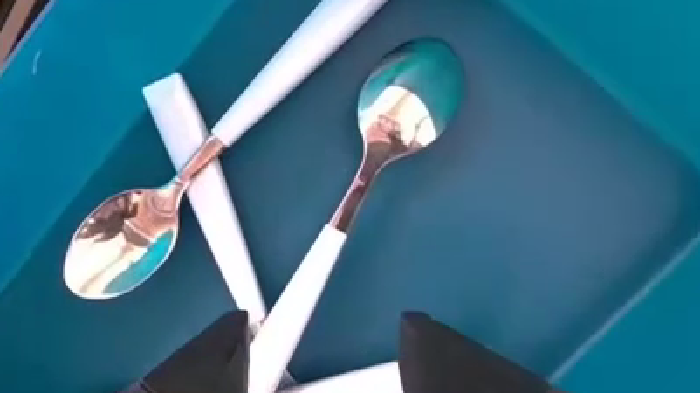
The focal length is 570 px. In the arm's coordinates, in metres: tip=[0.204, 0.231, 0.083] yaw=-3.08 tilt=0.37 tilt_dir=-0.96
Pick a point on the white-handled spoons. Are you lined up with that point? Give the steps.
White-handled spoons: at (311, 273)
Spot straight below the gripper: (354, 281)
Error right in the image ≈ -0.014 m
Error up in the image ≈ 0.004 m
Image right, in the arm's axes = (cos(yaw), sin(yaw)) = (cos(-3.08), sin(-3.08)) = (-0.998, -0.062)
Image up, in the arm's axes = (-sin(yaw), cos(yaw)) = (0.062, -0.998)
Move = error right * image right + error up * image up = -0.014 * (-0.998, -0.062) + 0.004 * (0.062, -0.998) = (0.014, -0.003) m
Target = tip + move = (0.204, 0.231) + (0.014, -0.003) = (0.218, 0.228) m
Length of the move = sqrt(0.014^2 + (-0.003)^2) = 0.014 m
Lined up (within 0.02 m)? 0.014 < 0.02, so yes
